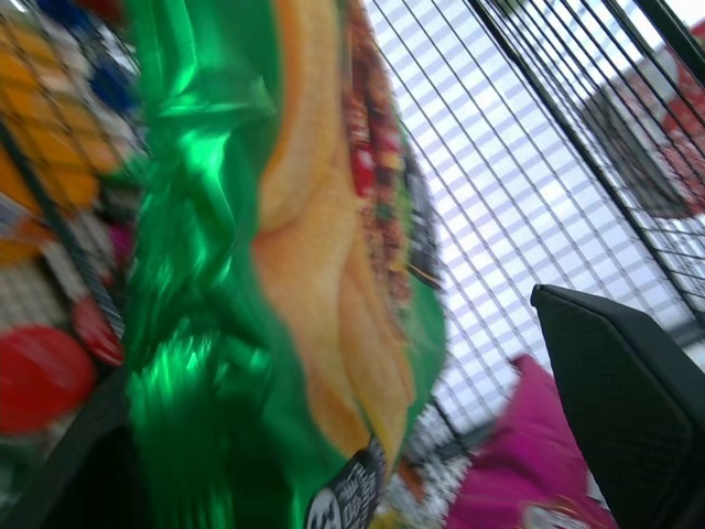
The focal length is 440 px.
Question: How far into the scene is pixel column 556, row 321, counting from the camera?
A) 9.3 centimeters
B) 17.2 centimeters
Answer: A

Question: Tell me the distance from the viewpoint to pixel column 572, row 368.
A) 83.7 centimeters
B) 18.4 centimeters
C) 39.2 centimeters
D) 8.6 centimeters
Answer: D

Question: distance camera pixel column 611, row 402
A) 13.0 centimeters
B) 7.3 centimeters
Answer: B

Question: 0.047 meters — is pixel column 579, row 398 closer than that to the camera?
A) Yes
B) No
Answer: B

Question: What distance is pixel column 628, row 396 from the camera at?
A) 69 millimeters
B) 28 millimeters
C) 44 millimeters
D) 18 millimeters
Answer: A

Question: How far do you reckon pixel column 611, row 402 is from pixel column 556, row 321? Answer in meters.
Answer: 0.023 meters

